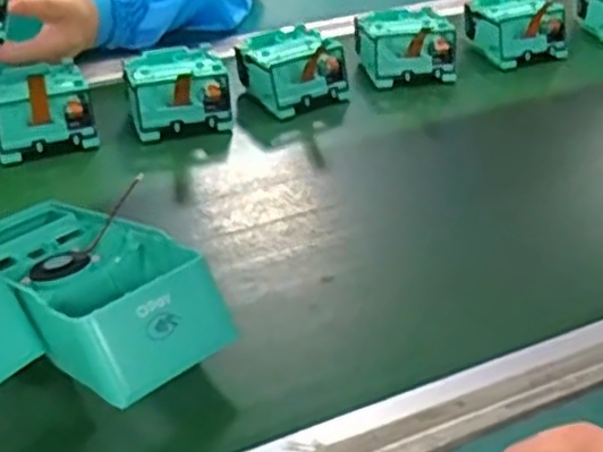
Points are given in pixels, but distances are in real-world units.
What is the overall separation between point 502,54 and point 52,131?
0.395 meters

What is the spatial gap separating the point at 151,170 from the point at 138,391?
23.4cm

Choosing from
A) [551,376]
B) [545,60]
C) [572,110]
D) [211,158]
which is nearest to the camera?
[551,376]

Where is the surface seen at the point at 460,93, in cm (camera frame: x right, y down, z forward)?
(13.1, -11.0, 69.5)

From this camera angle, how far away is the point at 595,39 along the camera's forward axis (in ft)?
2.587

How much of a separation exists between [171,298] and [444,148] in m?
0.299

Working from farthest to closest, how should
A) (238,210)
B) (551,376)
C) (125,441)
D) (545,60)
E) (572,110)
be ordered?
(545,60), (572,110), (238,210), (551,376), (125,441)

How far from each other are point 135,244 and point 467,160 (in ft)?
0.901

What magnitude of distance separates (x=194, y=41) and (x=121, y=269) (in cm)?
36.5

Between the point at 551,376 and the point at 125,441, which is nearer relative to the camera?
the point at 125,441

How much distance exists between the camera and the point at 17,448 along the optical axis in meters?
0.378

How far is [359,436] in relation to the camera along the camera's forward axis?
383mm

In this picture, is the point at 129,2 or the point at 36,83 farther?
the point at 129,2

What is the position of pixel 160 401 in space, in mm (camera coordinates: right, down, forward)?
(-69, 86, 395)

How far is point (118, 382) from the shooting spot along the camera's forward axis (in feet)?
1.221

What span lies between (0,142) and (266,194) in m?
0.196

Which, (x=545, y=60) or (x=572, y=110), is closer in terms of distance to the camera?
(x=572, y=110)

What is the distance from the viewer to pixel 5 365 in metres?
0.380

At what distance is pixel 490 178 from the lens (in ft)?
1.995

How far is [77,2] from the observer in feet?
2.117

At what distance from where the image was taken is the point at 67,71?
61.9 cm

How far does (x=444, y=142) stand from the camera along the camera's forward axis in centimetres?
62.7

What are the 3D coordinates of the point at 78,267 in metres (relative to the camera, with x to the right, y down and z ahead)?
(-0.125, 0.023, 0.450)
